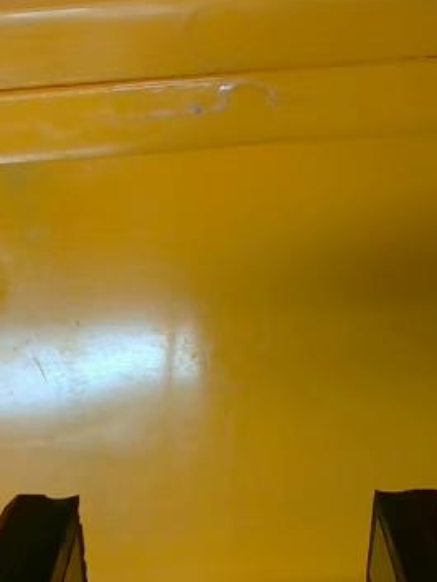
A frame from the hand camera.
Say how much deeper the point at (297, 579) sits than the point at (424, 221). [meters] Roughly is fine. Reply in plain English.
About 0.10 m further away.
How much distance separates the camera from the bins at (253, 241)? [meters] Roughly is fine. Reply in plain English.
That's 0.21 m.
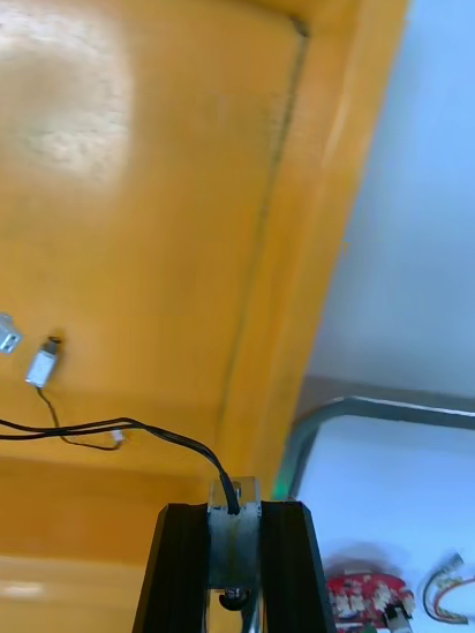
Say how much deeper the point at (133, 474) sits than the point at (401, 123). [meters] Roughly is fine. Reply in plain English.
About 0.05 m further away.
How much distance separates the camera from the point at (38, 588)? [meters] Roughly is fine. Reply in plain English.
That's 0.23 m.
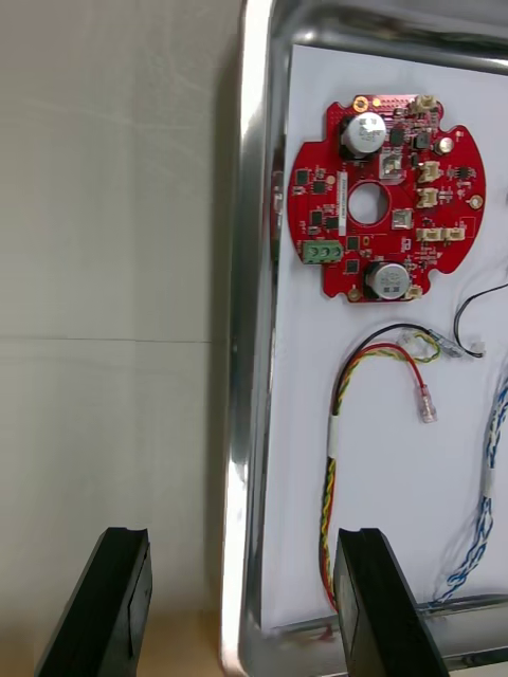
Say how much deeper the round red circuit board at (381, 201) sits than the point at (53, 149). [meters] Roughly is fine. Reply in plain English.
About 0.03 m further away.
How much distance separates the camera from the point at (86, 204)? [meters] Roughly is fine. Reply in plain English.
That's 0.18 m.
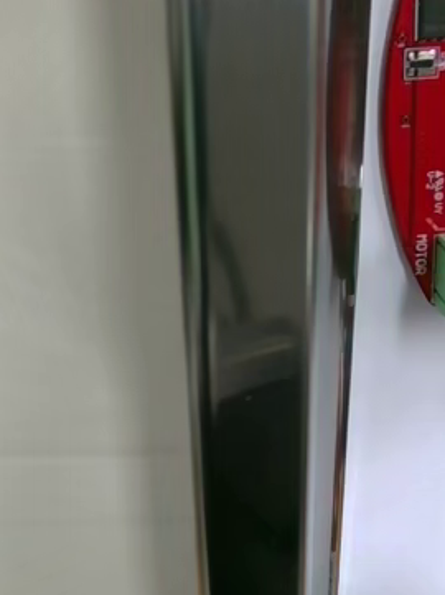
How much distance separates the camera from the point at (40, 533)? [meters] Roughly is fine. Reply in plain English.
That's 0.15 m.
